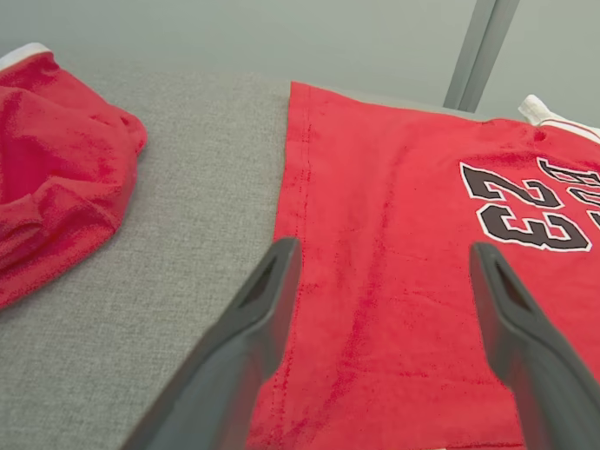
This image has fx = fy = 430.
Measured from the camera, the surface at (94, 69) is 364 mm away.
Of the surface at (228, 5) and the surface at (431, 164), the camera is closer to the surface at (431, 164).
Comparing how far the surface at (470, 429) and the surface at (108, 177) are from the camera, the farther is the surface at (108, 177).
